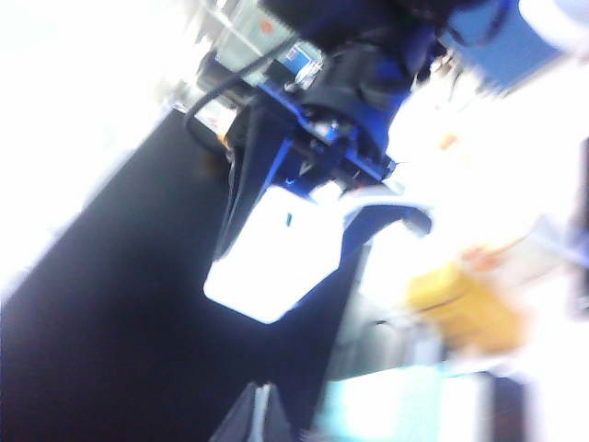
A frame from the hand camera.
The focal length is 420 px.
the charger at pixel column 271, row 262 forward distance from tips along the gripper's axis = 10.3 centimetres
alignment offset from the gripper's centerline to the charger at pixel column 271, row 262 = left by 0.7 centimetres, down by 3.7 centimetres
